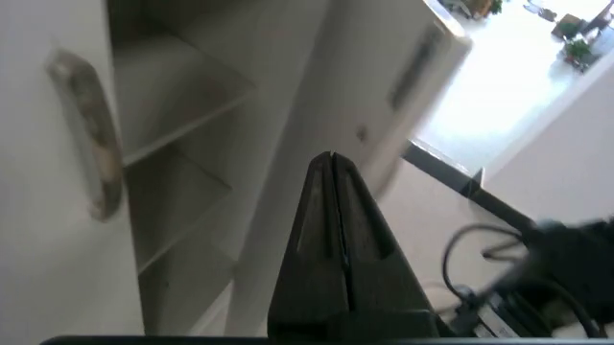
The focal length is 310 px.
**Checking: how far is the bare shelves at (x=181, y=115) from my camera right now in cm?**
approximately 37.7 centimeters

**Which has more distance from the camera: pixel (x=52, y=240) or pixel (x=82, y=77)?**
pixel (x=52, y=240)

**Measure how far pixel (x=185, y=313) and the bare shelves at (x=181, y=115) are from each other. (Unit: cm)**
approximately 46.7 centimeters

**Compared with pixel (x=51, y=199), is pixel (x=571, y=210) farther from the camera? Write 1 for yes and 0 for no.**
1

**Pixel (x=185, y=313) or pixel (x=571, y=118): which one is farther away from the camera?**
pixel (x=571, y=118)

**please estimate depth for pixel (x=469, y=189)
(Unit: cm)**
approximately 136.0 centimeters

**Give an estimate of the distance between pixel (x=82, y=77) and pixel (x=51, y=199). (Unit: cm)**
approximately 5.9 centimeters

